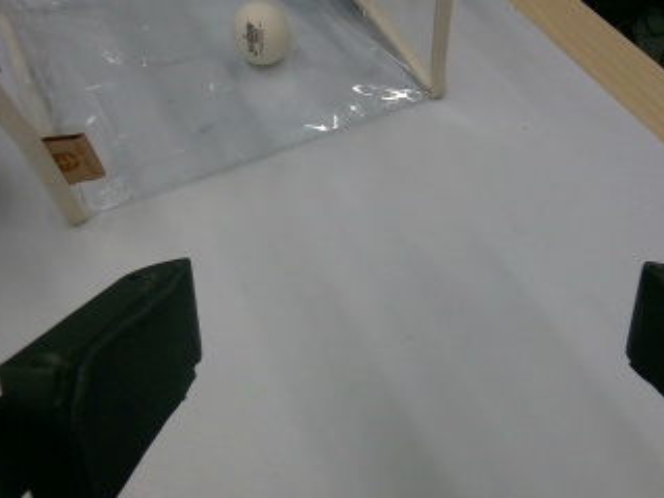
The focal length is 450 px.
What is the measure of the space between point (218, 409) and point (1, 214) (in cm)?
16.9

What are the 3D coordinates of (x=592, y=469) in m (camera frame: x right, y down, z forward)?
(0.119, 0.101, 0.194)

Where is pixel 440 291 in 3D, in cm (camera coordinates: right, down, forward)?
(5.9, 2.3, 23.9)

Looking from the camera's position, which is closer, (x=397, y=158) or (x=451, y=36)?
(x=397, y=158)

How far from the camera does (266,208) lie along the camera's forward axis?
0.877 ft

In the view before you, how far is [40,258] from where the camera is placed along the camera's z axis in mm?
252

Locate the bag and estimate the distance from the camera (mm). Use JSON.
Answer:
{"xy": [175, 94], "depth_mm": 313}

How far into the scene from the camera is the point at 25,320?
0.769 feet

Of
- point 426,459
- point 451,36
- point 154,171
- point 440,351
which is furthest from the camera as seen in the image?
point 451,36

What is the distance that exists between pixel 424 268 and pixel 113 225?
0.573 feet

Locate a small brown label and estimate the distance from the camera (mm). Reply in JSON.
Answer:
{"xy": [69, 158], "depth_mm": 229}

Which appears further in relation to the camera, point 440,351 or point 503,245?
point 503,245

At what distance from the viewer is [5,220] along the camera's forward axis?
0.264 metres

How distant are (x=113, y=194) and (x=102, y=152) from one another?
0.112 feet

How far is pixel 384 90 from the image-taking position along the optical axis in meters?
0.317

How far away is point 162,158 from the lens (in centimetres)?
28.6

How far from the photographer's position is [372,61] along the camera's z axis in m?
0.333

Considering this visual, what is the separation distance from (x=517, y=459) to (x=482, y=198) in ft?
0.483

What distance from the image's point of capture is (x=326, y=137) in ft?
0.966
